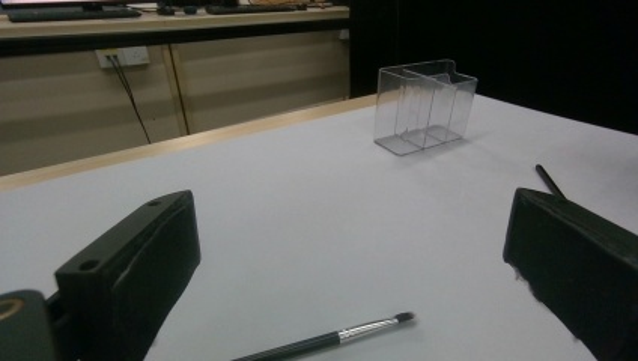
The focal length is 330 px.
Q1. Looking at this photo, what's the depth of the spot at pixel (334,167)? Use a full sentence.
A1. The spot at pixel (334,167) lies at roughly 39.8cm from the camera.

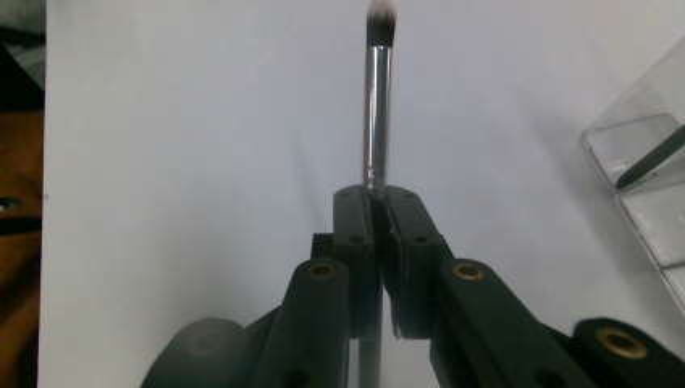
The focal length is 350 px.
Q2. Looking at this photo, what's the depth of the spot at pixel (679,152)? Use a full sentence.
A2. The spot at pixel (679,152) lies at roughly 15.2cm from the camera.

